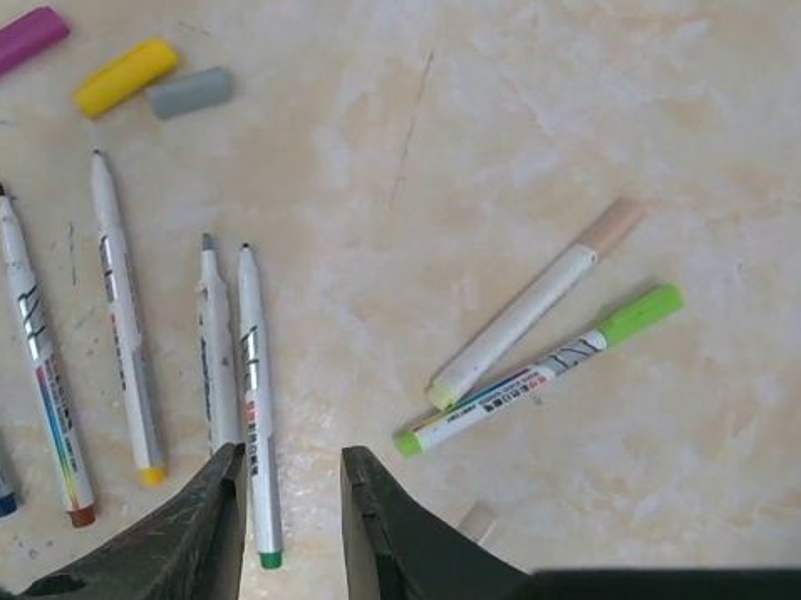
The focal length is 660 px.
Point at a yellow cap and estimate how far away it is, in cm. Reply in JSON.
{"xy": [148, 59], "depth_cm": 24.5}
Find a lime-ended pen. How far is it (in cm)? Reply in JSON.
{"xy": [661, 302], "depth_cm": 28.2}
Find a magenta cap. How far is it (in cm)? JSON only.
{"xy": [39, 29], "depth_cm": 23.9}
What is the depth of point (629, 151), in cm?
28.7
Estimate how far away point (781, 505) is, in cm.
30.9
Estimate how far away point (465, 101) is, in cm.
27.5
